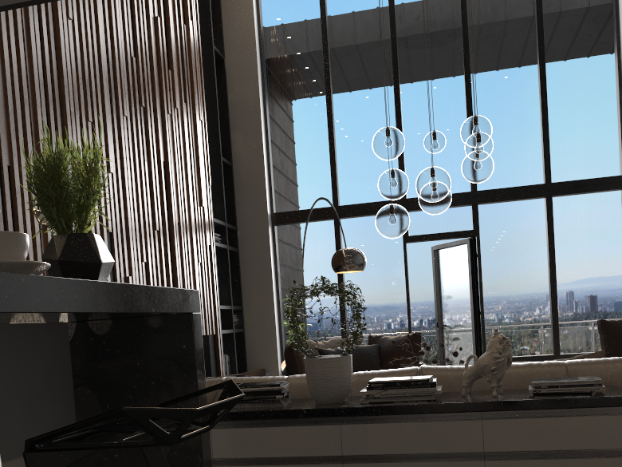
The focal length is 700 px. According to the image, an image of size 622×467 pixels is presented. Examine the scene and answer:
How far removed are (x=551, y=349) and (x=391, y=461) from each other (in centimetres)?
631

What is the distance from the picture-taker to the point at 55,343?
4.81 feet

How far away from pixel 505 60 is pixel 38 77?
6110mm

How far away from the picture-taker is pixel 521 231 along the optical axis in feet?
28.8

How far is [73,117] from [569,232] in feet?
19.9

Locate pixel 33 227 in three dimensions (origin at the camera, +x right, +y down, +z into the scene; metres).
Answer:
(-1.70, -0.04, 4.29)

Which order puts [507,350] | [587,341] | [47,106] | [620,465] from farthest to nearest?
[587,341], [47,106], [507,350], [620,465]

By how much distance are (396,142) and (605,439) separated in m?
2.99

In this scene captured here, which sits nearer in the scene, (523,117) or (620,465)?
(620,465)

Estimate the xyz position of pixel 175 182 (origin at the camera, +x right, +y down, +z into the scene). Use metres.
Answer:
(-1.29, -0.47, 6.74)

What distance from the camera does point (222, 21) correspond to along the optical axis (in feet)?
31.2

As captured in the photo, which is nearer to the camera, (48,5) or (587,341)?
(48,5)

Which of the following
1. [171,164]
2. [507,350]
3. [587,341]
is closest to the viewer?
[507,350]

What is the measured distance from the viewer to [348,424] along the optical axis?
284cm

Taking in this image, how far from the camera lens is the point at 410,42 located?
30.5 feet

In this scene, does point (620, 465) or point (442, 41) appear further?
point (442, 41)

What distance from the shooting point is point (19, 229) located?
412 centimetres

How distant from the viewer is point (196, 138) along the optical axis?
7458 millimetres

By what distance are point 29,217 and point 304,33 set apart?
606 centimetres

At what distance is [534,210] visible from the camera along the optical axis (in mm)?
8774

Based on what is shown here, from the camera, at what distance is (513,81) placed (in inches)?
354

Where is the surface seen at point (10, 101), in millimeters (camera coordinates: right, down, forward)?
(-1765, -762, 4232)

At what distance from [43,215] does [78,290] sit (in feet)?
1.51
